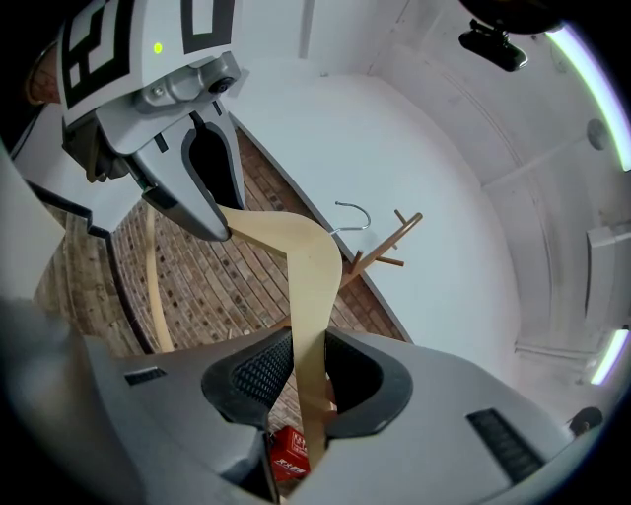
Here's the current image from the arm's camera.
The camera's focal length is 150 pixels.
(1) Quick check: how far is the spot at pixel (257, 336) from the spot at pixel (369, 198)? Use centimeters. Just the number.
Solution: 77.4
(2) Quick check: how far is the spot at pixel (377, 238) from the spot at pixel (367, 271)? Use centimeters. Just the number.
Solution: 17.1
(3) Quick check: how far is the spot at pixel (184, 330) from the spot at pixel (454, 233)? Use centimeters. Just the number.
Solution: 173.5
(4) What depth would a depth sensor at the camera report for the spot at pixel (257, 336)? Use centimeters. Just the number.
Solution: 8.6
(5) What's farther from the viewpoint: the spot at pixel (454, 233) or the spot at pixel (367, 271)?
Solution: spot at pixel (454, 233)
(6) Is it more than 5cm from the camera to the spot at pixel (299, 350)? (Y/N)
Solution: Y
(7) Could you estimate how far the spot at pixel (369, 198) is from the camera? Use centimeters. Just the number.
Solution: 71.4
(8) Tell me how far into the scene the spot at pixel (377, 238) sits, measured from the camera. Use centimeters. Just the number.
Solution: 68.8
